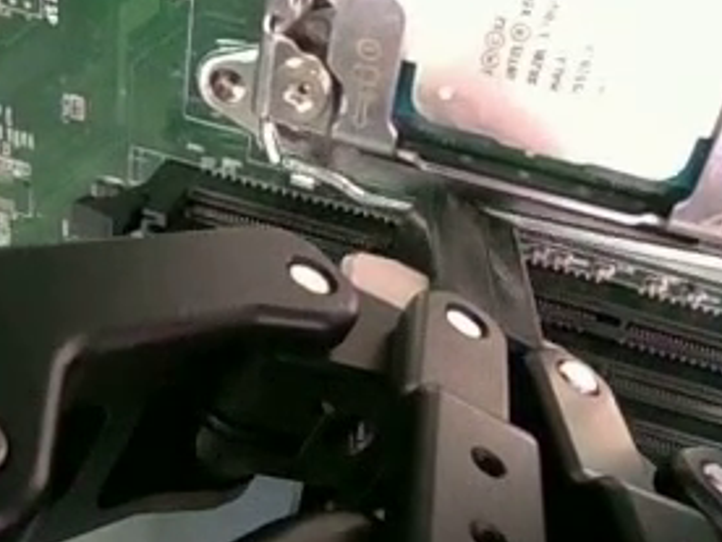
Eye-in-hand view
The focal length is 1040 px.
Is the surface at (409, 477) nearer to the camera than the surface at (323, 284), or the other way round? the surface at (409, 477)
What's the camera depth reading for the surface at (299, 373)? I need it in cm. 11.1 centimetres
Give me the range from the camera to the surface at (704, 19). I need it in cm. 12.9 centimetres
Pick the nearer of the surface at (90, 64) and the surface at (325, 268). the surface at (325, 268)
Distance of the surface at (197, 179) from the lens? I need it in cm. 16.8 centimetres
